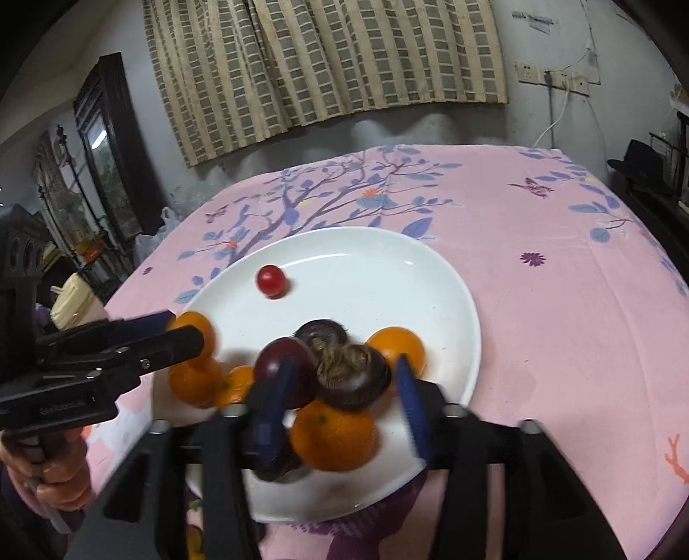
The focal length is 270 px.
I wonder if the spot at pixel (534, 386) is further away from the camera than the smooth white plate at (430, 275).
No.
quick check: the spot at pixel (242, 156) or the spot at pixel (183, 300) closer to cam?
spot at pixel (183, 300)
Roughly how far is the smooth white plate at (430, 275) from the spot at pixel (501, 281) in the actual scene? Answer in inches. Number only.
2.7
how far apart the spot at pixel (164, 322) and the spot at pixel (169, 213)
Answer in inches. Number only.
49.2
From the camera, how far is the spot at pixel (169, 213)? Answer in inches. Number only.
42.1
How far away does the spot at pixel (501, 281) sit from the point where this was shot? Answer in inches. Number only.
7.9
